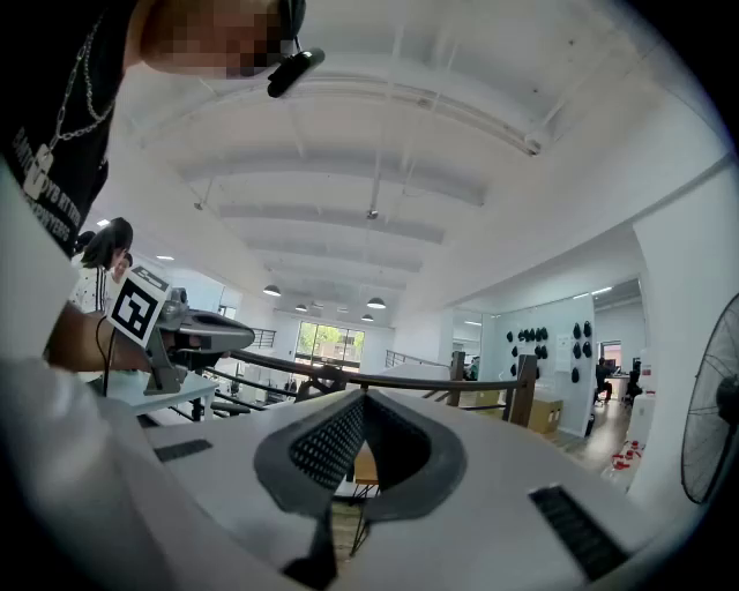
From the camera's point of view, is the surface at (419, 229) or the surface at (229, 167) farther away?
the surface at (419, 229)
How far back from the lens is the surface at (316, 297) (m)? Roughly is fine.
5.9 m
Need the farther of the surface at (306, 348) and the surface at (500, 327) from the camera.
the surface at (306, 348)
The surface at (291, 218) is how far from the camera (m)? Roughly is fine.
3.4 m
